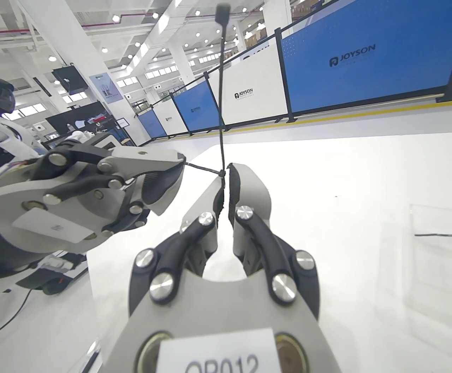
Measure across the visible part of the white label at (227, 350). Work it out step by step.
True size ≈ 3.2 cm
Edge pixels: (159, 350), (276, 350)
Apparent size = 276 − 159 = 117 px
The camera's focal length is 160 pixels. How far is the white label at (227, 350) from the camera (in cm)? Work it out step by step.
Distance from the camera = focal length × true size ÷ apparent size = 160 × 3.2 ÷ 117 = 4.4 cm
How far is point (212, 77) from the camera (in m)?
2.606
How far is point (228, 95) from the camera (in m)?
2.644
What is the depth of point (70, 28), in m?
2.727
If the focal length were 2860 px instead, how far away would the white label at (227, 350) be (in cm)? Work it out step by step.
Distance from the camera = focal length × true size ÷ apparent size = 2860 × 3.2 ÷ 117 = 78.2 cm
